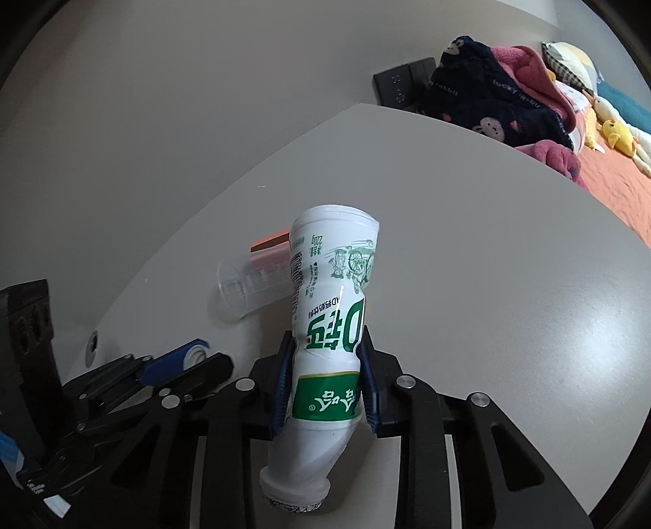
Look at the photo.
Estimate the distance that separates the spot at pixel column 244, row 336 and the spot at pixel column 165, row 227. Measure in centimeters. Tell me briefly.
Around 22.1 cm, point to point.
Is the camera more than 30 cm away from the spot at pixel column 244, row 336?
no
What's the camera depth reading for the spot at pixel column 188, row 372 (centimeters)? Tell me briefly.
11.8 cm or so.
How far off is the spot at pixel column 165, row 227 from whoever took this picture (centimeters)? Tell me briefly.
Roughly 28.5 cm from the viewpoint.
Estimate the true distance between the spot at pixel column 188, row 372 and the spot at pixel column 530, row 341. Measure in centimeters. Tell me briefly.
19.8 cm
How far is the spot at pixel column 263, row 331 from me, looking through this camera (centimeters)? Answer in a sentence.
Its depth is about 17.1 cm.
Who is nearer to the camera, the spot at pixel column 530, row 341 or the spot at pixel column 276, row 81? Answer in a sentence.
The spot at pixel column 530, row 341 is the nearer one.
